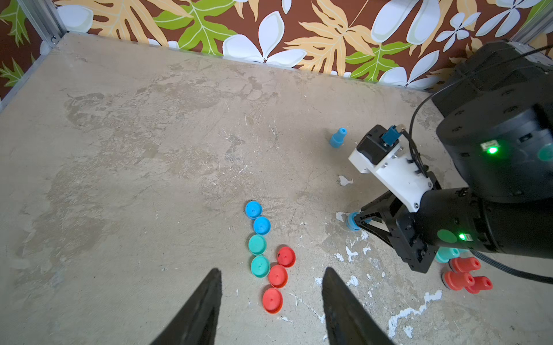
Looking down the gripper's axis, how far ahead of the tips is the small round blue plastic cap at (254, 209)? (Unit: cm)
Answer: Close to 18.2 cm.
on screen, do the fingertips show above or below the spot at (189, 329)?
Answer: The fingertips appear above the spot at (189, 329) in the photo.
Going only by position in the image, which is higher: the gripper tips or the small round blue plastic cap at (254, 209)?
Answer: In the image, the small round blue plastic cap at (254, 209) appears higher than the gripper tips.
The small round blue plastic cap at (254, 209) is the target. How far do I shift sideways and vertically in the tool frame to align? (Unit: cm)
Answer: The gripper should go 3.1 cm left and 10.1 cm down.
